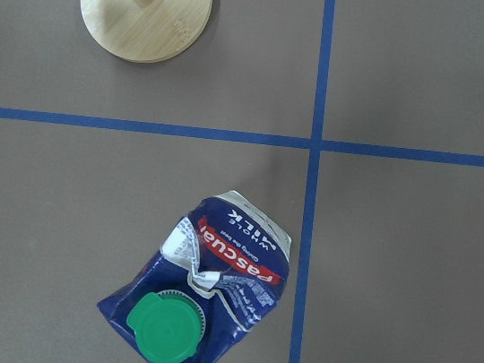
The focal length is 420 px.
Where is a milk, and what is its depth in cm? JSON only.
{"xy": [200, 291], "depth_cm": 20.1}
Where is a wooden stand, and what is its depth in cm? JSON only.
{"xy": [148, 0], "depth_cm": 38.4}
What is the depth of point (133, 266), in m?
0.392
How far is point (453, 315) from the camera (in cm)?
37.3
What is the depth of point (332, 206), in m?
0.385
